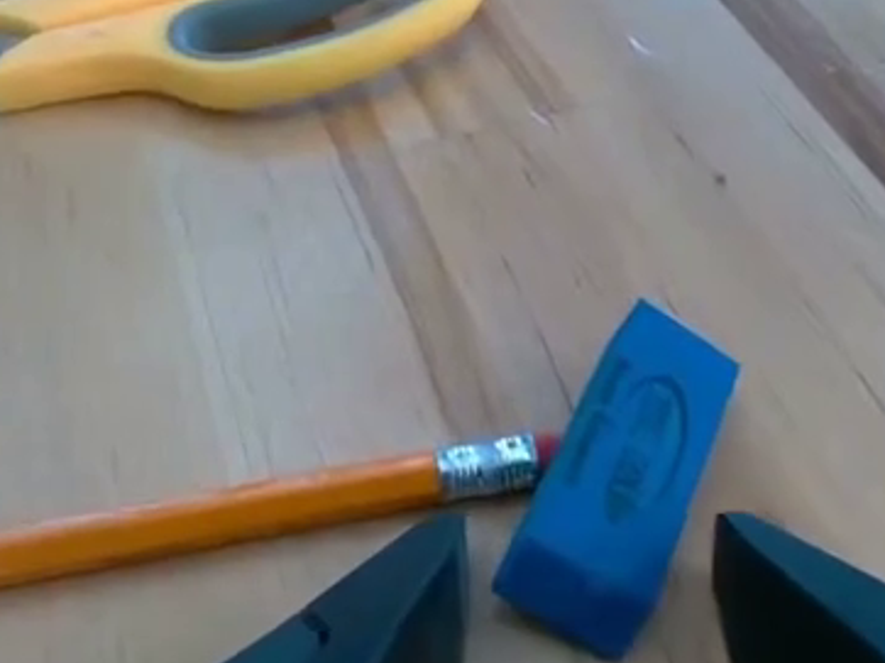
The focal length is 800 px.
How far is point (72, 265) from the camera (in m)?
0.14
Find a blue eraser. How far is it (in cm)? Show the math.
Position in the image: (614, 473)
Endpoints: (554, 633), (699, 336)
Apparent span = sqrt((699 - 554)^2 + (633 - 336)^2) = 331 px
Physical span: about 4.9 cm
Depth = focal length * physical span / apparent span = 800 * 4.9 / 331 = 11.8 cm
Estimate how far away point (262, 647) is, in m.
0.07
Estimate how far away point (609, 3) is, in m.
0.18
